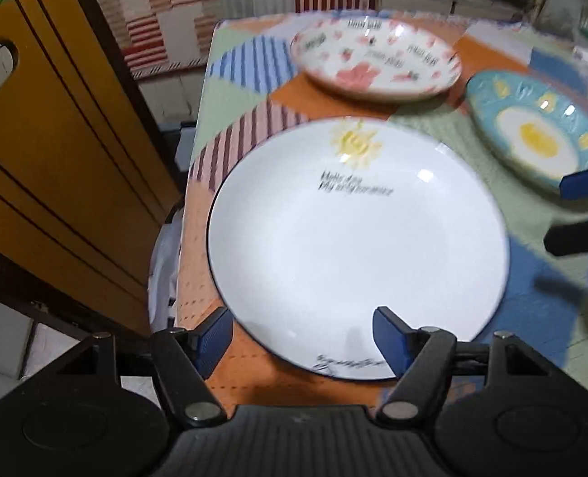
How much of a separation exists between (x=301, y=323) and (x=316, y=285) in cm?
3.3

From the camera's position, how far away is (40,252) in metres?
0.283

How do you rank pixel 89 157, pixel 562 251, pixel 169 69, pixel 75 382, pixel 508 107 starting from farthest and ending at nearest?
pixel 169 69
pixel 89 157
pixel 508 107
pixel 562 251
pixel 75 382

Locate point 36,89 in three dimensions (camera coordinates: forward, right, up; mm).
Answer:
(281, -304, 174)

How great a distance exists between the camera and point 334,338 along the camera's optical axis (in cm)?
19.1

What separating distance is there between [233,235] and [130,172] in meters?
0.355

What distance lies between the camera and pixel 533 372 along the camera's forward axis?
0.223ft

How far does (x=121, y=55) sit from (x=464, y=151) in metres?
0.482

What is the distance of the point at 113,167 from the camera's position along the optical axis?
0.440 metres

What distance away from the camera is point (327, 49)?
0.374 metres

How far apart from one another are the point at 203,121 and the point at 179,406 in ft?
1.017

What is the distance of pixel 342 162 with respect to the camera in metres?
0.266

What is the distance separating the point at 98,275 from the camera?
38.6cm

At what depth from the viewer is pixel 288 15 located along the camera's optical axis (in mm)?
472

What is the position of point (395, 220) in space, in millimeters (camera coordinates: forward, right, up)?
(247, 76, 14)

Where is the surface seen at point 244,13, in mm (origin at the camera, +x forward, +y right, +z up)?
(1032, -186, 826)

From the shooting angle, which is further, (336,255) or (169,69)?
(169,69)

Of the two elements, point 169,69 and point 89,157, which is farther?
point 169,69

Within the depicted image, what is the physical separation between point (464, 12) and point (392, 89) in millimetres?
1271

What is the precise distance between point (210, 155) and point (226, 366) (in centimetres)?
18.6

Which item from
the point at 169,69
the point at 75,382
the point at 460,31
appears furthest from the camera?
the point at 169,69

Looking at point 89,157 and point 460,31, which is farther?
point 460,31

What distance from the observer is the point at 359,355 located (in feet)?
0.589
